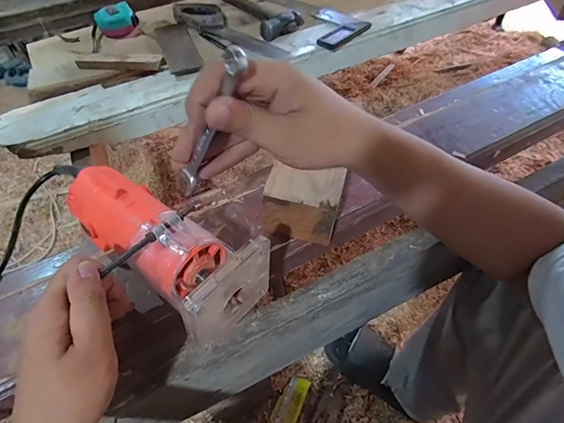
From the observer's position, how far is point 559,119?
0.52m

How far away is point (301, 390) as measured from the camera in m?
0.80

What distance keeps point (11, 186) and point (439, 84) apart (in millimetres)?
1494

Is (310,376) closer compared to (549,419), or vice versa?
(549,419)

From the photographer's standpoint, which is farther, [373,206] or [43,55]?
[43,55]

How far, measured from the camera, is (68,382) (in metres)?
0.22

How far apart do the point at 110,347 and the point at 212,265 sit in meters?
0.10

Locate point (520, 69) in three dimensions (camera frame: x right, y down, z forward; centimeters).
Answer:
(38.3, -22.8, 59.1)

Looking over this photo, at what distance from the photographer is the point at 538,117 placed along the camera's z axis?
50.6 centimetres

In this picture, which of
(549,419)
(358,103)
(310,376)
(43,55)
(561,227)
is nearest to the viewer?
(561,227)

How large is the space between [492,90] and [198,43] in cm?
51.1

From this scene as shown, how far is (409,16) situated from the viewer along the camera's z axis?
73.0 cm

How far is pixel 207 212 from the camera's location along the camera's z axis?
40.0 centimetres

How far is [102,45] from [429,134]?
650mm

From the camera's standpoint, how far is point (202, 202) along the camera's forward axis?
0.42 m

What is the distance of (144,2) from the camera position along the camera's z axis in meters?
0.91

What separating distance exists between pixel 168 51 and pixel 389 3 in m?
0.48

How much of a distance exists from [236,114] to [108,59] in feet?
1.76

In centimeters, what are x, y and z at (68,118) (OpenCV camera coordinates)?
(-33.4, -14.5, 53.7)

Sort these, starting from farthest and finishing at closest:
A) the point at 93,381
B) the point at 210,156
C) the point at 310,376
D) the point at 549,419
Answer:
1. the point at 310,376
2. the point at 549,419
3. the point at 210,156
4. the point at 93,381

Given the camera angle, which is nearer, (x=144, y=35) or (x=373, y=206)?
(x=373, y=206)

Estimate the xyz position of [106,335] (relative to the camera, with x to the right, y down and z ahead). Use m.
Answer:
(-0.123, 0.087, 0.242)

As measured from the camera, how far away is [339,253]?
3.111 ft
